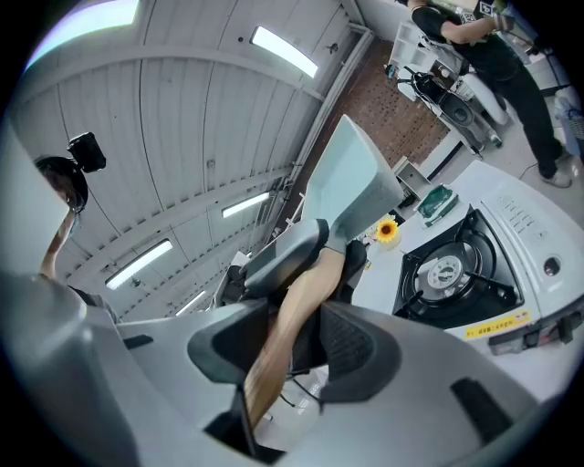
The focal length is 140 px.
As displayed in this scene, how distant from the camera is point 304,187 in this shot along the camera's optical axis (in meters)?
3.90

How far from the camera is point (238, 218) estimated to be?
3.60m

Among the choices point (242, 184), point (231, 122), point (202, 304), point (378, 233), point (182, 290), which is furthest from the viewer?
point (202, 304)

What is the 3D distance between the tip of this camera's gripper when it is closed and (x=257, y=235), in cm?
501.0

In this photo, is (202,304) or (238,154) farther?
(202,304)

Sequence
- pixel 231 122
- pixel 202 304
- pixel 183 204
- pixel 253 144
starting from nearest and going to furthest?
pixel 231 122 < pixel 183 204 < pixel 253 144 < pixel 202 304

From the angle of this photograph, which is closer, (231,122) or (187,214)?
(231,122)

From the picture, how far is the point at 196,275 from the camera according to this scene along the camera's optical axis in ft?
11.41

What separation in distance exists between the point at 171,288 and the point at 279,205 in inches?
154.67

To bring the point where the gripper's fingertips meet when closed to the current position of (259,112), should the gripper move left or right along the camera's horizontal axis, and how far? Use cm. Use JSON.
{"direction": "left", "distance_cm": 56.4}

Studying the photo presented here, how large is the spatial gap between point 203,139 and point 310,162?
104.13 inches

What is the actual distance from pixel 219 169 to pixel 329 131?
2.54m

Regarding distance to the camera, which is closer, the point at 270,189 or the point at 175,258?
the point at 175,258

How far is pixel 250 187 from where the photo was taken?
2779 mm

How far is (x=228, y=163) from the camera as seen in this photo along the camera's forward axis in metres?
2.08

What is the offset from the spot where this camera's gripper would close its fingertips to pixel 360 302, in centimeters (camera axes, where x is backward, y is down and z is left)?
(-37.6, 21.5, -26.4)

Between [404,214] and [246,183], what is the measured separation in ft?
10.82

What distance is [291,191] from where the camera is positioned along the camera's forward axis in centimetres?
422.2

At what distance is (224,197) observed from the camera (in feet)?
7.68

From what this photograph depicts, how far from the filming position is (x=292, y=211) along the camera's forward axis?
182.95 inches

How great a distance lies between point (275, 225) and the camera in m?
4.97

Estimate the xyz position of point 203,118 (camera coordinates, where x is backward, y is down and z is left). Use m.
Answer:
(-1.184, -1.411, 1.119)

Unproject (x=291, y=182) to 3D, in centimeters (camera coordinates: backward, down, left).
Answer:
(-380.1, -147.7, 11.4)

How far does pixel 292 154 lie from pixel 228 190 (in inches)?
81.23

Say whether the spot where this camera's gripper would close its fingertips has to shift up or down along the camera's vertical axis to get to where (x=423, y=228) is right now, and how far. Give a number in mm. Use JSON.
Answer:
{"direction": "up", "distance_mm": 76}

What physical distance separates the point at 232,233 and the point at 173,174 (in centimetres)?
262.6

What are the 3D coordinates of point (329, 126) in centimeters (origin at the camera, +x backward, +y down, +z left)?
(-264.6, -248.7, -78.8)
